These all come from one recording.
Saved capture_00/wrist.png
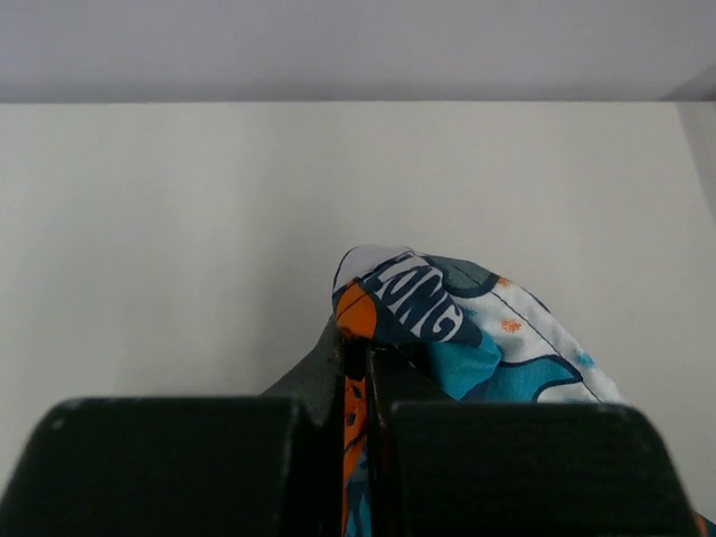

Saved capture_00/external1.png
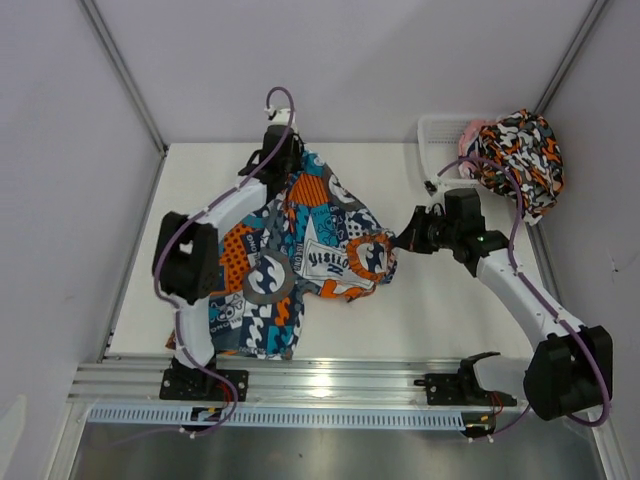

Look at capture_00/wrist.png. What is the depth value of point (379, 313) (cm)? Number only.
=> 11.9
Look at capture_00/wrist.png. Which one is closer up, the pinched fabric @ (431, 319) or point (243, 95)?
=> pinched fabric @ (431, 319)
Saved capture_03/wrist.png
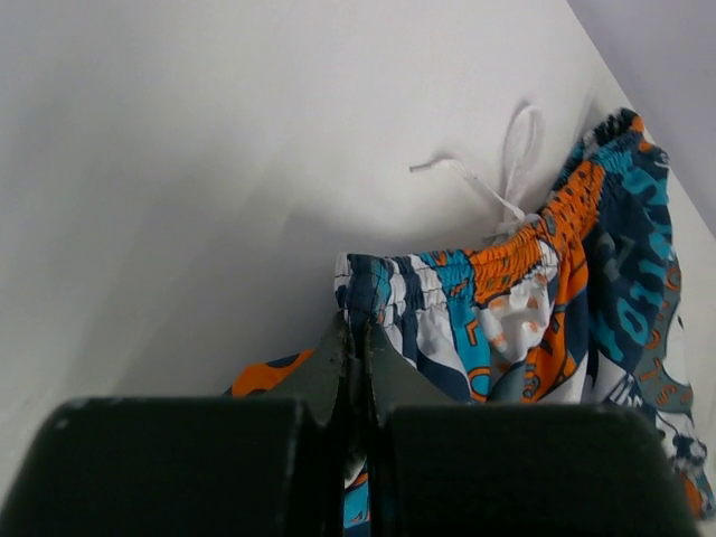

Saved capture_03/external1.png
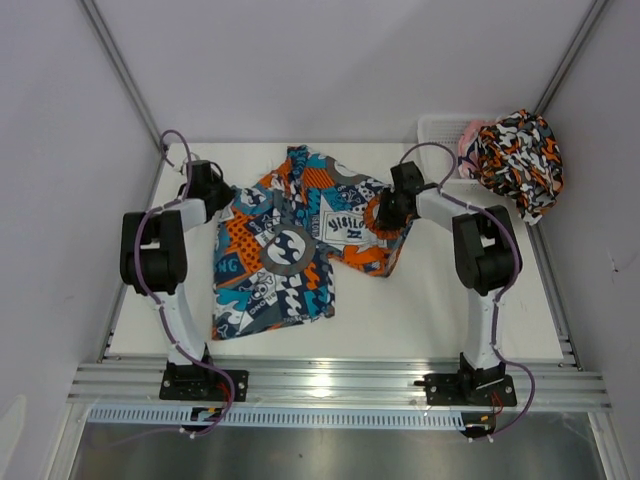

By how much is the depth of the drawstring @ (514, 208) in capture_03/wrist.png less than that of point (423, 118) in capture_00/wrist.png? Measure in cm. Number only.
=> 12.8
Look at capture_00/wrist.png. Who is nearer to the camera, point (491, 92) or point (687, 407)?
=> point (687, 407)
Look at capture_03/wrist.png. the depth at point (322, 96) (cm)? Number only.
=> 19.0
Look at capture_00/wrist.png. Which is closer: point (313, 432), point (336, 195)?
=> point (313, 432)
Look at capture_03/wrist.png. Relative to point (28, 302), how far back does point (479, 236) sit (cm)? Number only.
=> 11.5
